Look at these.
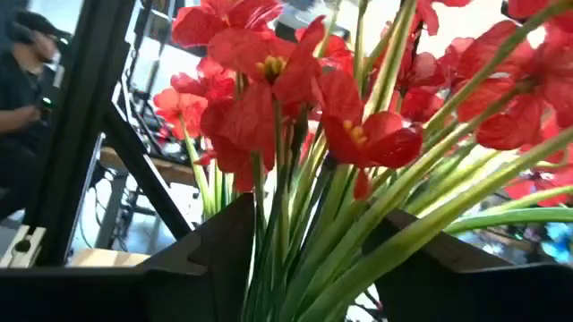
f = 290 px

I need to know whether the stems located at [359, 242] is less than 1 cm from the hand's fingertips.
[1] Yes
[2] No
[2]
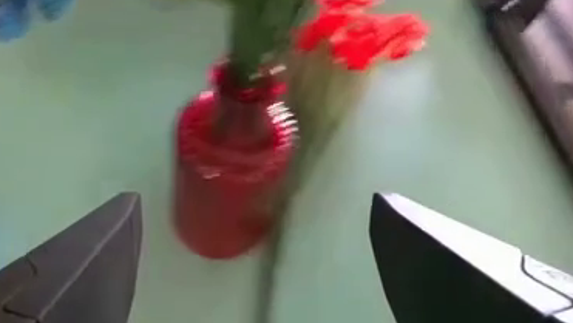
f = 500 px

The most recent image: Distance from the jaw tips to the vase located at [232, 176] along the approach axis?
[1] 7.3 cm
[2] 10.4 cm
[2]
